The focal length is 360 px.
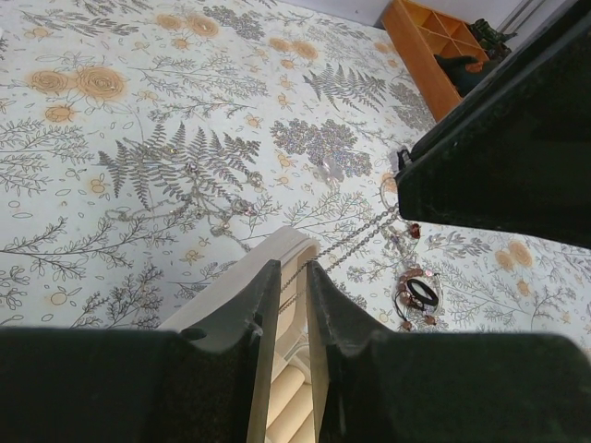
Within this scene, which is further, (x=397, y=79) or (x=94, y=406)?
(x=397, y=79)

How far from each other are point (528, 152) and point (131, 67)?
397 mm

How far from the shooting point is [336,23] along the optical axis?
59.7 centimetres

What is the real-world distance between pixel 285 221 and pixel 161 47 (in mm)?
248

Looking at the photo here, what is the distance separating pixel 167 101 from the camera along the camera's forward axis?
1.197ft

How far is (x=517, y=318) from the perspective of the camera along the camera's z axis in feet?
1.344

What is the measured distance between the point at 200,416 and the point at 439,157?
2.82 inches

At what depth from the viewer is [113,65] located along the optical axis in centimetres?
36.1

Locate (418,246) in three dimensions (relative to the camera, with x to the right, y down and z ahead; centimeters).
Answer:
(13.7, 2.3, 40.4)

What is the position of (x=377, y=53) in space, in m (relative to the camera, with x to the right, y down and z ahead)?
(0.134, -0.293, 0.601)

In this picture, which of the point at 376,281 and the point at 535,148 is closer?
the point at 535,148

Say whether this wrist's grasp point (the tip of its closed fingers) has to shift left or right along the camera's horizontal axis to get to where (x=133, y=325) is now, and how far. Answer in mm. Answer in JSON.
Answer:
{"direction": "left", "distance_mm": 111}

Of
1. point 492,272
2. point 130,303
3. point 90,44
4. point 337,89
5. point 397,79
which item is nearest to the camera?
point 130,303

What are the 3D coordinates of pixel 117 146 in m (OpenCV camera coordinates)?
(-0.160, -0.071, 0.316)

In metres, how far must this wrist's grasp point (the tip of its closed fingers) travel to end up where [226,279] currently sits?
0.041

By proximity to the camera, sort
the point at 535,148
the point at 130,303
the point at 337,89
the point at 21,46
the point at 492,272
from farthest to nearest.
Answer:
the point at 337,89 → the point at 492,272 → the point at 21,46 → the point at 130,303 → the point at 535,148

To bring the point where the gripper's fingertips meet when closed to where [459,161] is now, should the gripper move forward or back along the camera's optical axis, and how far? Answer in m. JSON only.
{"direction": "back", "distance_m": 0.067}

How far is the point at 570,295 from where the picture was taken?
474mm

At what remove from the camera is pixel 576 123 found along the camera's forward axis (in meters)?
0.068

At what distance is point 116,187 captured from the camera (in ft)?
0.974

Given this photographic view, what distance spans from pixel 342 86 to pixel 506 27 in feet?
1.729

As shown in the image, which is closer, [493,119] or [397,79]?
[493,119]

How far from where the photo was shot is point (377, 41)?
624mm

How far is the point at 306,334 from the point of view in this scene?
0.944 feet

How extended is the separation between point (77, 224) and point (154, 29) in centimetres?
26.9

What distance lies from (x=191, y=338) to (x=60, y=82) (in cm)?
35.6

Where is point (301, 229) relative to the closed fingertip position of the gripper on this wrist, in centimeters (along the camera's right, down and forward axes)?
(0.8, -1.6, 20.2)
